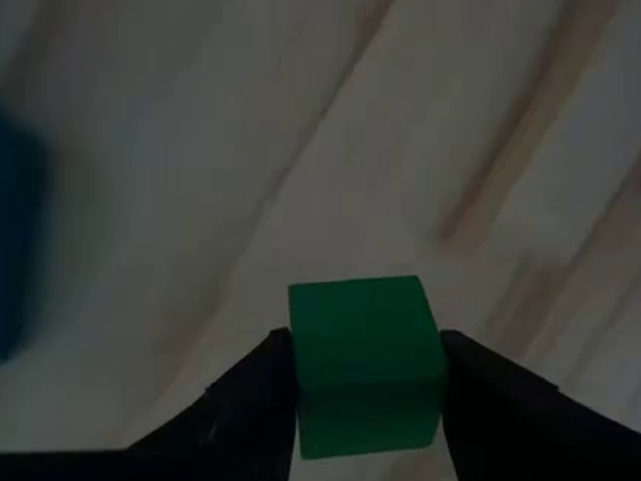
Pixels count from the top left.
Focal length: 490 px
- How far must I translate sideways so my jaws align with the small green cube? Use mm. No need to be exact. Digits only. Count right as positive.
= -3
